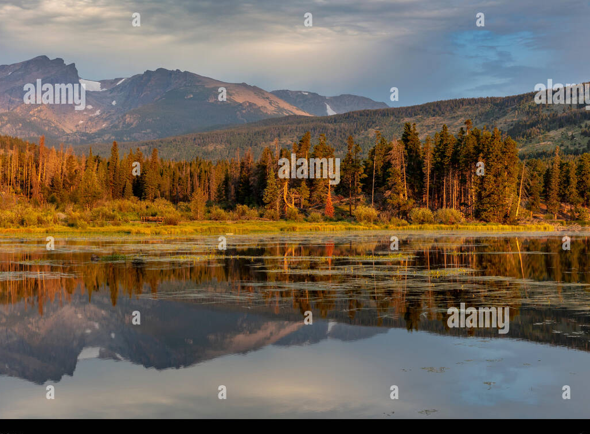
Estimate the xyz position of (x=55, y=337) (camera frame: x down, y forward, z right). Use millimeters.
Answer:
(3361, 17607, -6647)

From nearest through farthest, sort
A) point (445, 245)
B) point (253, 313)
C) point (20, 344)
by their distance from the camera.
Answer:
point (20, 344) → point (253, 313) → point (445, 245)

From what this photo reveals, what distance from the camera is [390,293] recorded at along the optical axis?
945 inches

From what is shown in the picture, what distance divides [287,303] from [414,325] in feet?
17.6

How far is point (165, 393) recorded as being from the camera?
12363 millimetres

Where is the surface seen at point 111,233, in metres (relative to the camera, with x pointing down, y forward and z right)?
(1.75, 68.95, -20.13)

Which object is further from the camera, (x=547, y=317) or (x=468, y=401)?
(x=547, y=317)

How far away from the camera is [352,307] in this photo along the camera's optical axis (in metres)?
21.1

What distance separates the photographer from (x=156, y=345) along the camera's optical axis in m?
16.4

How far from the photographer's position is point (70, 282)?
27.2 metres

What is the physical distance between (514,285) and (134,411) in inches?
731

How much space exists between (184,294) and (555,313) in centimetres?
1313

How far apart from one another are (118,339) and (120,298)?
6.32 m

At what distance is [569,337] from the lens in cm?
1593

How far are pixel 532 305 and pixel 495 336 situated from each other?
4.87 meters

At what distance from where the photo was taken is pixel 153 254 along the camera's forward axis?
40.9m

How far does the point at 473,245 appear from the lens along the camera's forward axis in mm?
52031

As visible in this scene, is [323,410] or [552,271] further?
[552,271]

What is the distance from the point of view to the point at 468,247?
159 feet

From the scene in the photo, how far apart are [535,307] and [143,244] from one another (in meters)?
37.1

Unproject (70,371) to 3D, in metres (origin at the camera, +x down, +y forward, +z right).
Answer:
(3.50, 14.34, -5.07)
